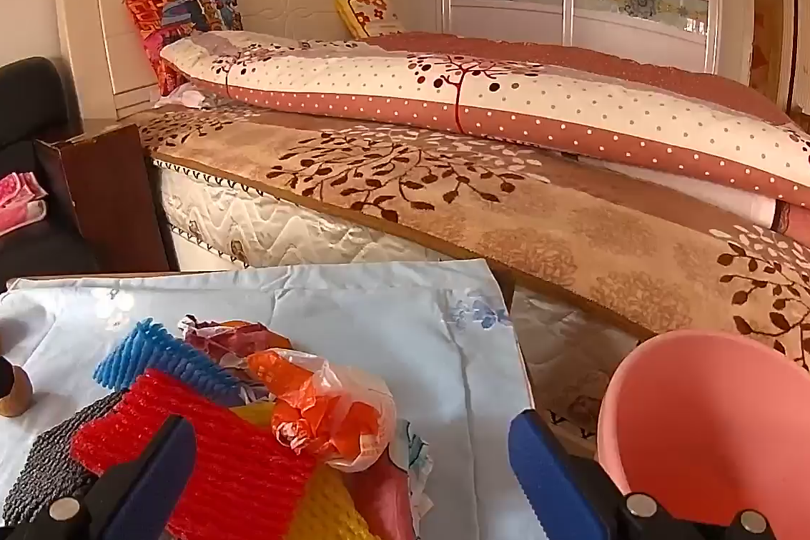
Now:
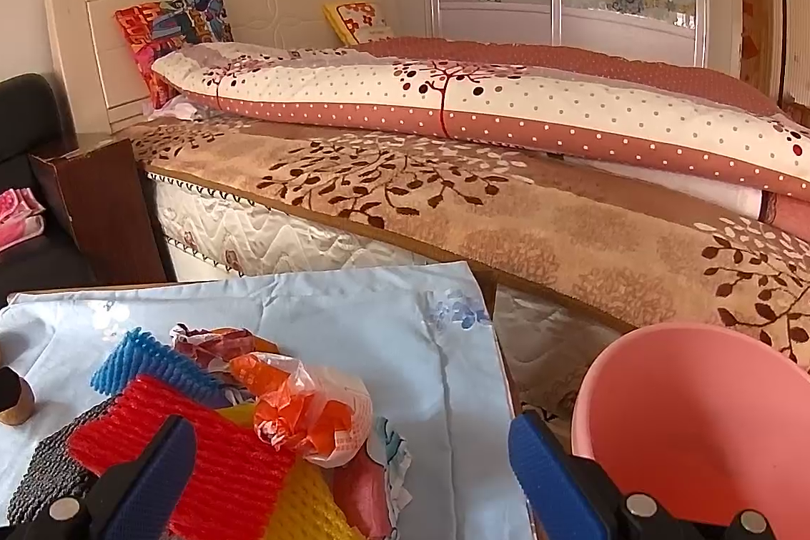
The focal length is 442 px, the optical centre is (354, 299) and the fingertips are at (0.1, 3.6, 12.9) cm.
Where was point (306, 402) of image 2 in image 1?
[331, 403]
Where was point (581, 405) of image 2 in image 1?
[607, 414]
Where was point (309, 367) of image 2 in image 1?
[334, 366]
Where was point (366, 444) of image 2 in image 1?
[388, 448]
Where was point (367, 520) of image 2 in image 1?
[391, 529]
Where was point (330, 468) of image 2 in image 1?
[351, 473]
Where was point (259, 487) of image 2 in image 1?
[278, 494]
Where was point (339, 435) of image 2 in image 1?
[365, 439]
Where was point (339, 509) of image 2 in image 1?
[361, 518]
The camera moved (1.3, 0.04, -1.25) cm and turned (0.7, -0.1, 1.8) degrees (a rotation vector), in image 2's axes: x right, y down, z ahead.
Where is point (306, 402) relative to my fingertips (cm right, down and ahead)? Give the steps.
Same point in image 1: (331, 403)
Lens distortion: small
With the camera's turn undone = (331, 403) rotated by (-0.7, 0.1, -1.8) degrees = (335, 409)
Disparity in x = 335 − 306 = 29 px
Pixels from centre = 335 − 354 = -19 px
Depth = (focal length × move right − pixels from centre × move ahead) ÷ disparity = (442 × 1.3 − (-19) × (-1.25)) ÷ 29 = (574.6 − 23.75) ÷ 29 = 550.85 ÷ 29 = 19.0 cm
Right of the camera = (x − centre x) × depth ÷ focal length = (306 − 354) × 19.0 ÷ 442 = -2.1 cm
Down from the camera = (y − centre y) × depth ÷ focal length = (402 − 299) × 19.0 ÷ 442 = 4.4 cm
From the fingertips = (right, down, depth) − fingertips = (-2.1, 4.4, 19.0) − (0.1, 3.6, 12.9) = (-2.2, 0.8, 6.1) cm
Would the fingertips close on that exact spot? no
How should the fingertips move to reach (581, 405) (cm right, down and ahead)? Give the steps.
Same point in image 1: (607, 414)
Lens distortion: too large to triangulate
Depth by eye ≈ 20.7 cm
Right of the camera ≈ 12.0 cm
Down from the camera ≈ 5.7 cm
From the fingertips = (right, down, depth) − fingertips = (12.0, 5.7, 20.7) − (0.1, 3.6, 12.9) = (11.9, 2.1, 7.8) cm
Would the fingertips close on that exact spot? no
